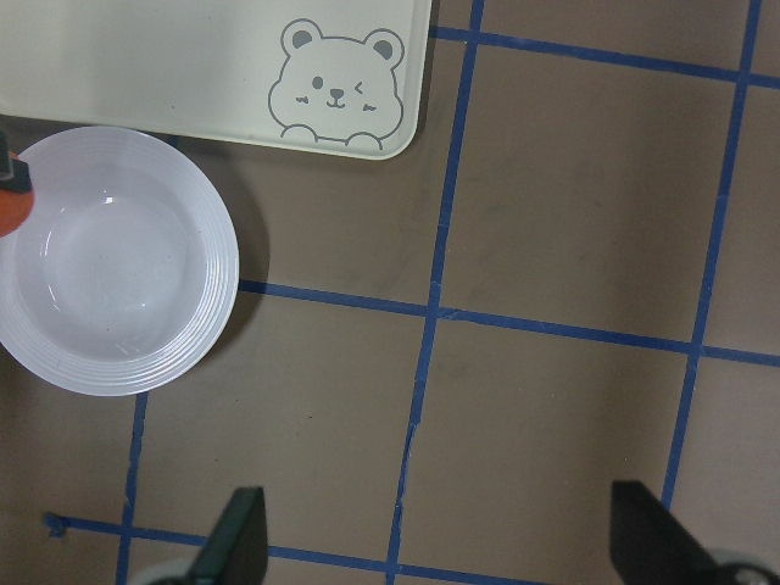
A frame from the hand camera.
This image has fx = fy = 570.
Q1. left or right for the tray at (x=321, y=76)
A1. Left

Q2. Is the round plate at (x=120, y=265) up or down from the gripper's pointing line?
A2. Up

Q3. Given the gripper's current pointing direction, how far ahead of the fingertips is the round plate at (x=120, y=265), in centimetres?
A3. 34.1 centimetres

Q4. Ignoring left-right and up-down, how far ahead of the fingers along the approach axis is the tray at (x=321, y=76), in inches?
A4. 13.7 inches

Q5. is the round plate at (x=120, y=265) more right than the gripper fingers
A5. No

